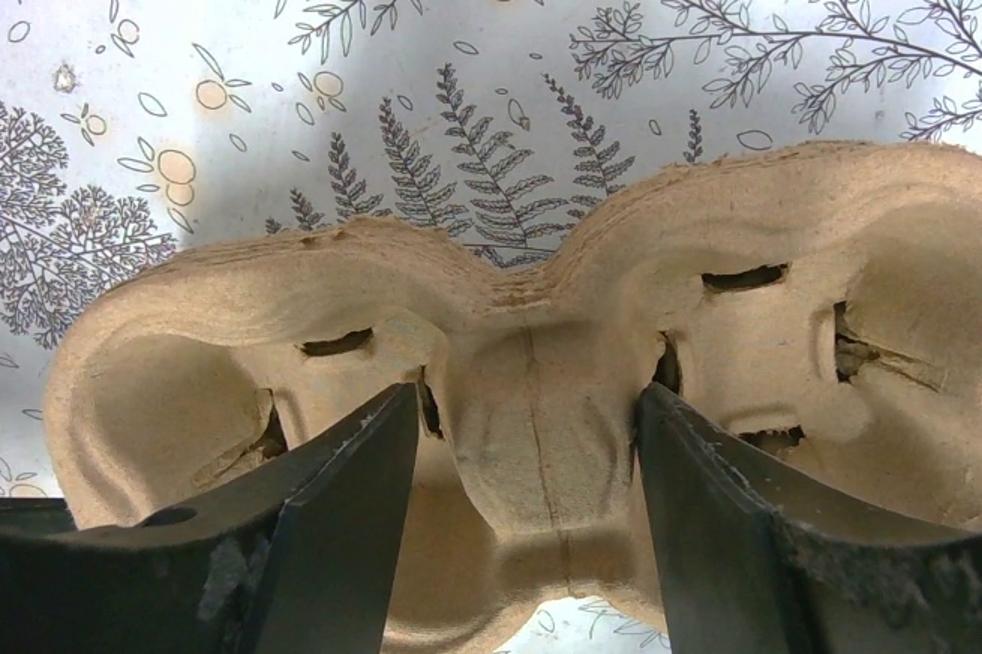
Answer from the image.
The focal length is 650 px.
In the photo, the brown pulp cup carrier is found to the right of the gripper.
